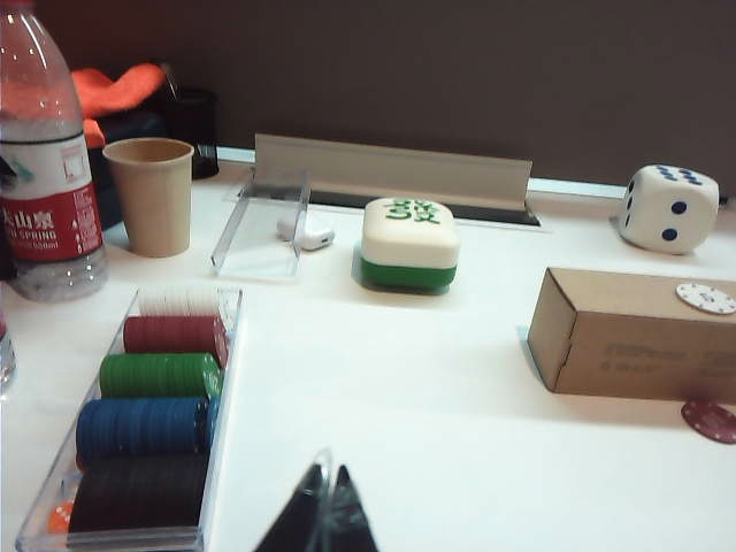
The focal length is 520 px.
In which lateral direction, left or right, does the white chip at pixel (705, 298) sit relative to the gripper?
right
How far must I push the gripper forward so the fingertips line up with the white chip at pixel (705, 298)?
247 millimetres
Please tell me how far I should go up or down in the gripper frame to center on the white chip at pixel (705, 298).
down: 108 millimetres
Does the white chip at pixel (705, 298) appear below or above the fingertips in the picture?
above
